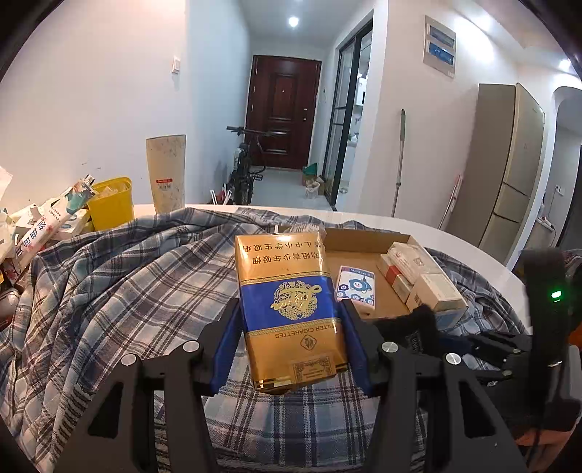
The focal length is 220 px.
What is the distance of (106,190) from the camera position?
330 mm

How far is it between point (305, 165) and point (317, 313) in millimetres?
4248

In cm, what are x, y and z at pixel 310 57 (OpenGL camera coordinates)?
(35.9, 336.4, -292.6)

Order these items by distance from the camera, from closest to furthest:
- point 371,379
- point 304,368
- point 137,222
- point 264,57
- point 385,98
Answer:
1. point 371,379
2. point 304,368
3. point 137,222
4. point 385,98
5. point 264,57

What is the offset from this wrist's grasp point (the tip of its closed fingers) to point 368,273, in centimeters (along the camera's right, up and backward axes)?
(10.4, -0.3, -15.6)

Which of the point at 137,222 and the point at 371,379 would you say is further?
the point at 137,222

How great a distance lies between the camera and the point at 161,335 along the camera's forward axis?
7.50 inches

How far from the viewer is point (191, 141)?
1.398 meters

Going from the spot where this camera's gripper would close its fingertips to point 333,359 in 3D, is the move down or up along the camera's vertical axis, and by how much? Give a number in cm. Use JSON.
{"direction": "down", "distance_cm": 1.7}

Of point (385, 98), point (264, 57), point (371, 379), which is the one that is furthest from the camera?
point (264, 57)

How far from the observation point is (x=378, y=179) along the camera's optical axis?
1.482 metres

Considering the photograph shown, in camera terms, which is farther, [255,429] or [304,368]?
[255,429]

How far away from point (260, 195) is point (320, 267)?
2753 mm

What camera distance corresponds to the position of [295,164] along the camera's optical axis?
13.223 feet

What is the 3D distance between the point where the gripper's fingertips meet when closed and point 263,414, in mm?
103

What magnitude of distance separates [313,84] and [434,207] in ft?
10.341

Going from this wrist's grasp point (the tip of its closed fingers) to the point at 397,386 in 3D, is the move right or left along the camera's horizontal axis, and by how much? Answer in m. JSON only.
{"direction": "right", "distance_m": 0.033}

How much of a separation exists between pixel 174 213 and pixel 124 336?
0.659ft

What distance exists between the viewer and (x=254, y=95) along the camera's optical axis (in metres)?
3.292

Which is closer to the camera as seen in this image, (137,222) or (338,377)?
(338,377)

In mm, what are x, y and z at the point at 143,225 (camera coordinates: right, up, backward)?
(-212, 30, -271)

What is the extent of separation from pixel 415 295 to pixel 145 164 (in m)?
1.152

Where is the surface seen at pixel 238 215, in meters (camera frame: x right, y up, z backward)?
(-0.090, 0.051, -0.374)

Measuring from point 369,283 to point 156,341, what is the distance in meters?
0.254

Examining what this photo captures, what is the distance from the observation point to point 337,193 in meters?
2.670

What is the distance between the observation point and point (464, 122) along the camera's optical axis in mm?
1211

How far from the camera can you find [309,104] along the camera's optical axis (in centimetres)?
345.4
